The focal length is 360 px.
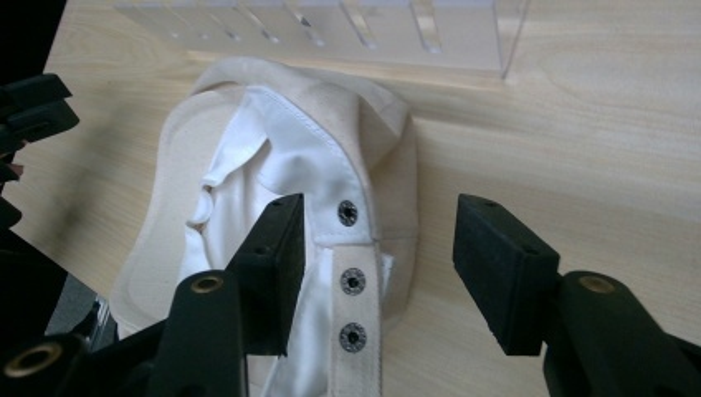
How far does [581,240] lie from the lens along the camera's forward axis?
6.90 inches

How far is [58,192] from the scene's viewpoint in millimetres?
408

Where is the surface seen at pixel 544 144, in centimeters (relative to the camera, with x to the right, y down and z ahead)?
(10.4, -2.8, 19.0)

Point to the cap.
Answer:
(273, 149)

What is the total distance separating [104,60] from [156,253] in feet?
0.90

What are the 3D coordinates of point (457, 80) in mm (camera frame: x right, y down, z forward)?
(65, -72, 218)

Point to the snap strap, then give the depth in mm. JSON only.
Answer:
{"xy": [354, 282], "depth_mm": 127}

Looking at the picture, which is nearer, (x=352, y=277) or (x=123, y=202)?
(x=352, y=277)

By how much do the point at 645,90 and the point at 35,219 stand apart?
0.58 metres

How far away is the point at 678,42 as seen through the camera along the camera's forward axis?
0.17 m

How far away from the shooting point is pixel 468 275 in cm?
9.3

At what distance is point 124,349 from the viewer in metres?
0.06

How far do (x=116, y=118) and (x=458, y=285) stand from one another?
1.248ft

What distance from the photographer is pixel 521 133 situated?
0.20m

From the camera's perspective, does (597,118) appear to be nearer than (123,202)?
Yes

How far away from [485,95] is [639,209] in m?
0.10

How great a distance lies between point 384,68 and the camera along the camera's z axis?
0.24 m

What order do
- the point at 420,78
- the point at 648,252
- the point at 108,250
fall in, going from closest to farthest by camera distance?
the point at 648,252 < the point at 420,78 < the point at 108,250

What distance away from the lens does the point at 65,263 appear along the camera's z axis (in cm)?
37.9
